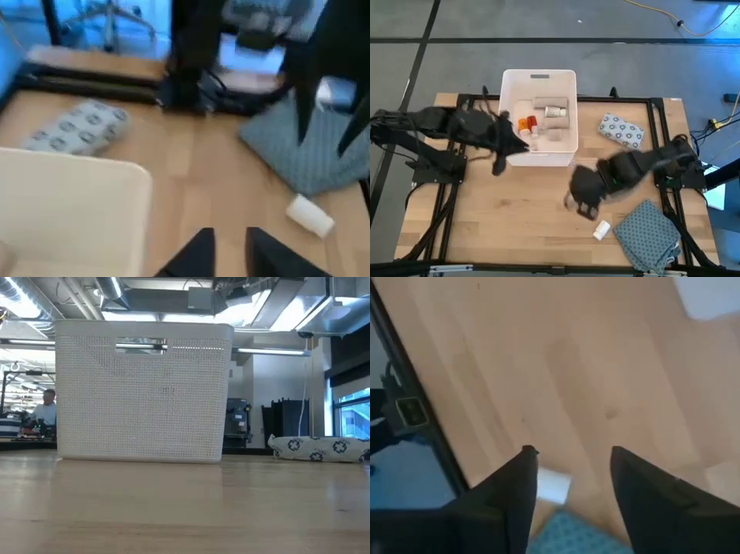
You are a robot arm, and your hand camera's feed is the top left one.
Estimate depth: the folded grey-teal patterned cloth near 318,147. I need it in centimeters. Just the number.

61.9

6 cm of clearance, enough for the small white bottle near 309,215? (Y/N)

Y.

Please report the distance between the lens and the small white bottle near 309,215. I need it in centimeters. Just the number.

53.7

The small white bottle near 309,215 length? I need it in centimeters. Just the number.

7.5

